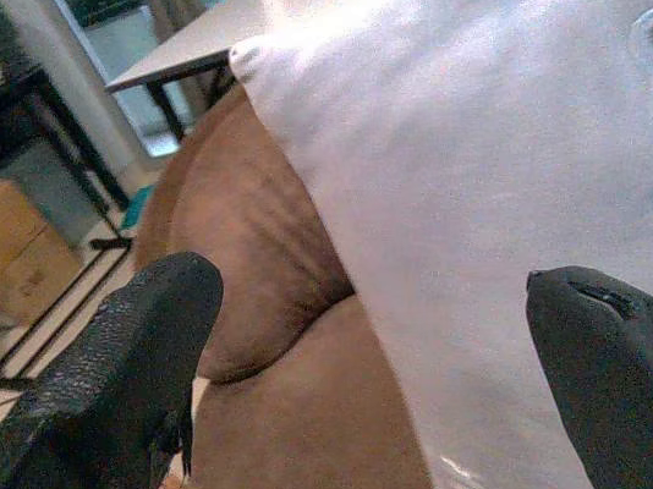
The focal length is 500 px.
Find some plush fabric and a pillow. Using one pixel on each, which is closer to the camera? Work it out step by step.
Plush fabric: pixel (245, 212), depth ≈ 67.8 cm
Pillow: pixel (465, 131), depth ≈ 20.4 cm
Comparison: 20.4 < 67.8
Closer to the camera: pillow
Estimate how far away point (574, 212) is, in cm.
19.4
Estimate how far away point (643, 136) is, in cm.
17.8
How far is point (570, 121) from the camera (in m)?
0.19
